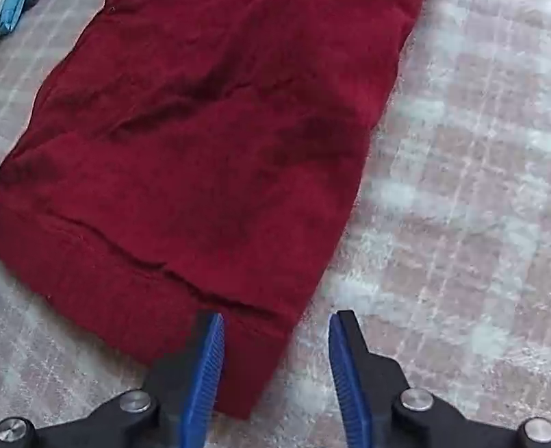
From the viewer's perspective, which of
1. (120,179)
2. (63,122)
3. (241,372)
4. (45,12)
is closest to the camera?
(241,372)

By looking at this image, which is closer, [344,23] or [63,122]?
[344,23]

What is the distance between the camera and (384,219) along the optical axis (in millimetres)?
144

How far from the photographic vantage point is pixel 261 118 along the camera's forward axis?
0.156 metres

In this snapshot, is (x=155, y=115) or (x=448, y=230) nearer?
(x=448, y=230)

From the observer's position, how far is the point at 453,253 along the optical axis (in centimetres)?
13.3

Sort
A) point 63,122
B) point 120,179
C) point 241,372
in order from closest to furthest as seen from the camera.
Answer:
point 241,372 → point 120,179 → point 63,122

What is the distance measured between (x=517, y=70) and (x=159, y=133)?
15.5cm

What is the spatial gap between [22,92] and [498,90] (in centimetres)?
30.0

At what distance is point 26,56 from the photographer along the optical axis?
0.275 metres

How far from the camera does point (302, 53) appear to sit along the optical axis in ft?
0.491

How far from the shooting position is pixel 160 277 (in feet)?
0.496

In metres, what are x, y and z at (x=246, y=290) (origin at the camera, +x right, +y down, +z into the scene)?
(-0.010, 0.022, 0.139)

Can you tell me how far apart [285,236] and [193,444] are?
80 mm

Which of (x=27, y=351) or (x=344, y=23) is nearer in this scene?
(x=344, y=23)

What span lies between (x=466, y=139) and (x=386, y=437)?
4.48 inches

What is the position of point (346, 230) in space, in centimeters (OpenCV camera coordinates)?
(2.5, 0.2, 14.7)

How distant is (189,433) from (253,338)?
64 millimetres

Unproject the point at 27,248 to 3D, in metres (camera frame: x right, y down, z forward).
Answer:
(-0.119, 0.012, 0.177)

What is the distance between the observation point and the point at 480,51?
0.501 ft

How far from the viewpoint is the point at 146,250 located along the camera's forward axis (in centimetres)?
15.6

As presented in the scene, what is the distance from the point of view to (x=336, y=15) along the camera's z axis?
0.151 m

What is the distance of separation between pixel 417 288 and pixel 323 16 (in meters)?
0.109
